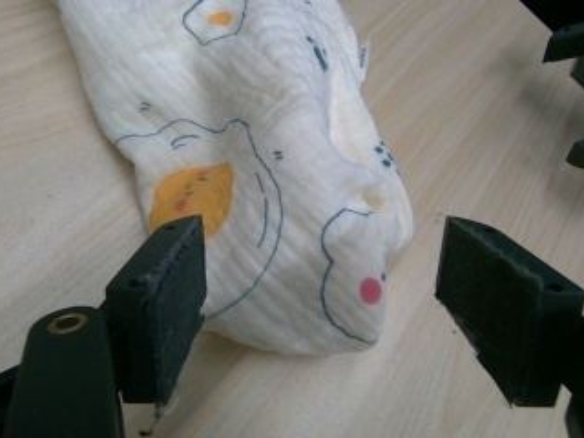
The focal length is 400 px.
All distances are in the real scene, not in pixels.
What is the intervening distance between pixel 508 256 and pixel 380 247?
54 millimetres

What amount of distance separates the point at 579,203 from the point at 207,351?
26.1 cm

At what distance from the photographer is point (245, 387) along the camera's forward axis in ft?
0.449

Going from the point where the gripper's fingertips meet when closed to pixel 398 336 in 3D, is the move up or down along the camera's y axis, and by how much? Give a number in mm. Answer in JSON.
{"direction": "down", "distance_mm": 43}

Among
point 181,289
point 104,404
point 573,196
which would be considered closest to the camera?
point 104,404

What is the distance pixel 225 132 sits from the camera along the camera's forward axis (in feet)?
0.465

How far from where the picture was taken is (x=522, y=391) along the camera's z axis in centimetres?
7.2

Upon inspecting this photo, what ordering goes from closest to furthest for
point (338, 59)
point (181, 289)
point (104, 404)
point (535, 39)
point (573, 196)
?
1. point (104, 404)
2. point (181, 289)
3. point (338, 59)
4. point (573, 196)
5. point (535, 39)

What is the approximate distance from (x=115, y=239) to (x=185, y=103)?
0.188 ft

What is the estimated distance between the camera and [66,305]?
126 millimetres

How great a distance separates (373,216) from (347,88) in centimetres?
6.8

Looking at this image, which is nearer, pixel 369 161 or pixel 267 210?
pixel 267 210

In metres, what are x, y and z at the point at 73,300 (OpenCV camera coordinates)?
(-0.071, 0.026, 0.127)

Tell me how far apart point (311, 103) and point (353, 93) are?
5.2 centimetres

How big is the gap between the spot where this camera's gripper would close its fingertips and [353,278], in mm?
18

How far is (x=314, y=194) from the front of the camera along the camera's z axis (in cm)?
12.0

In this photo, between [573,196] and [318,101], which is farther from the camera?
[573,196]

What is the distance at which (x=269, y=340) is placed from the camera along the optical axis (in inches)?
5.02

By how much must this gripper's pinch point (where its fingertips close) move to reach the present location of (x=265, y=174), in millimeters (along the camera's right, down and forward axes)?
(-17, -21, 10)

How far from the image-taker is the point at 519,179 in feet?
0.816

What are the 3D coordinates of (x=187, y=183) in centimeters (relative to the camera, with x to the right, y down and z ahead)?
(-3.7, -1.3, 13.9)

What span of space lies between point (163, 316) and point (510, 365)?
6.6cm

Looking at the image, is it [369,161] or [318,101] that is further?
[369,161]

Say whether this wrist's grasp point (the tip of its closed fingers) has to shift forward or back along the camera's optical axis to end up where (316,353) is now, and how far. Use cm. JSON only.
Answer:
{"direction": "forward", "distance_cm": 2.0}

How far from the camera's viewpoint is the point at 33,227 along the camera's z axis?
0.131m

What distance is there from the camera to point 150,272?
71 mm

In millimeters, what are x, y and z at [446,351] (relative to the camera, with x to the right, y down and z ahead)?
(68, 59, 175)
